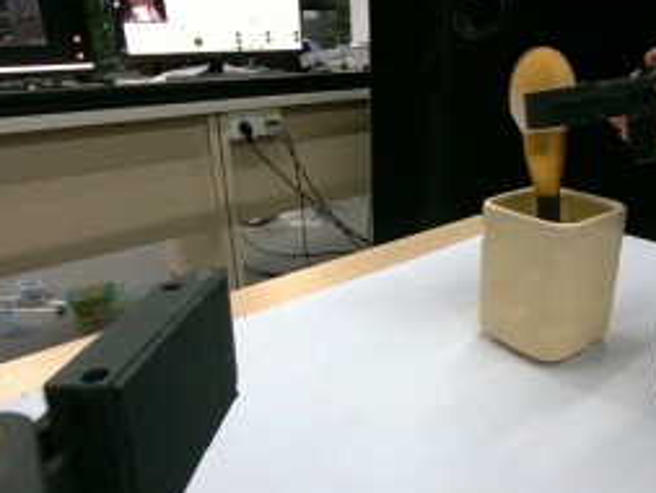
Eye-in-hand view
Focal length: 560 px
1. open gripper how much for the cream square cup at (548,260)?
(A) 4 inches (B) 3 inches
(A)
2. Tell me the distance from the camera to the cream square cup at (548,260).
(A) 25 inches (B) 15 inches
(B)
